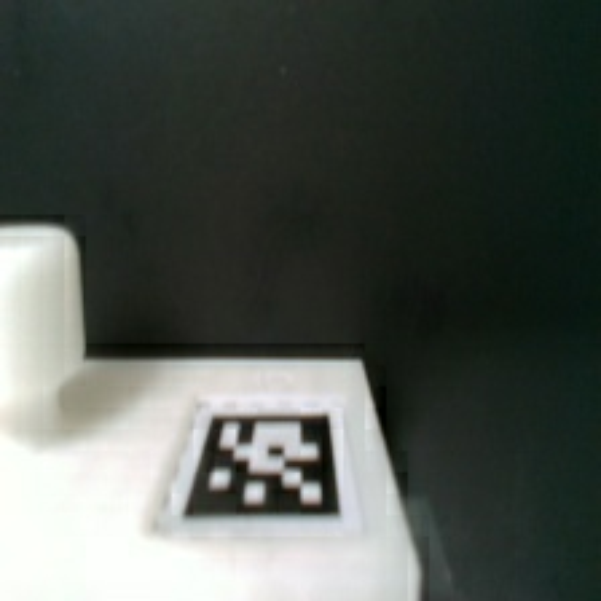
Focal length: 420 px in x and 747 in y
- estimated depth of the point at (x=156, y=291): 9.4 cm
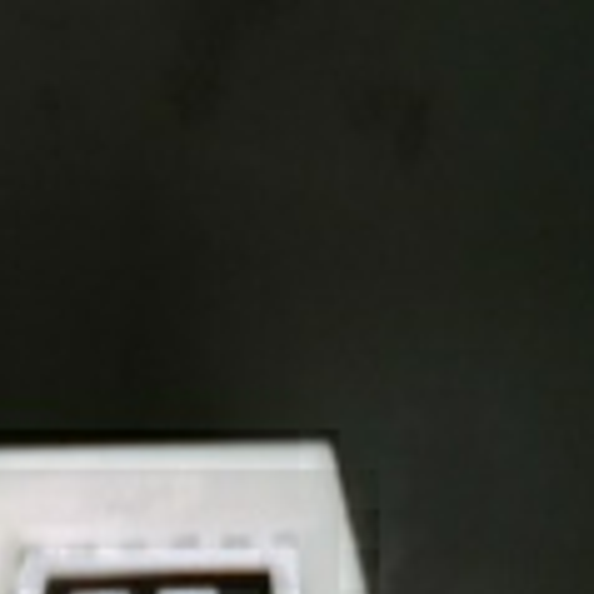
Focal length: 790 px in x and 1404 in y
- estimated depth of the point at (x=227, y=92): 13.0 cm
